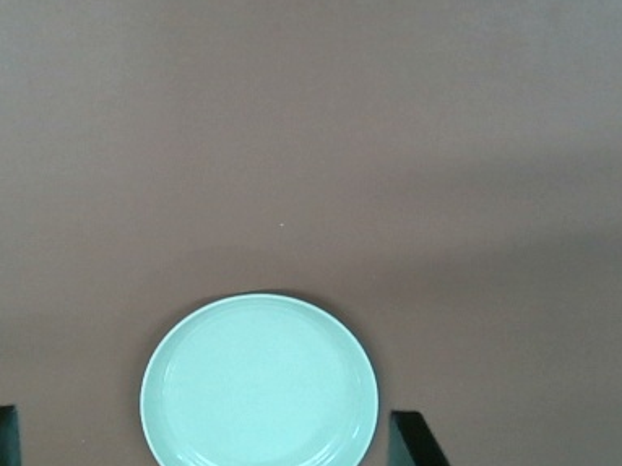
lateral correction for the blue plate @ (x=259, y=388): right
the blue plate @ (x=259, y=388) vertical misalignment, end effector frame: 15 cm down
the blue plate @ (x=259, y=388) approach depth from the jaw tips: 36 cm
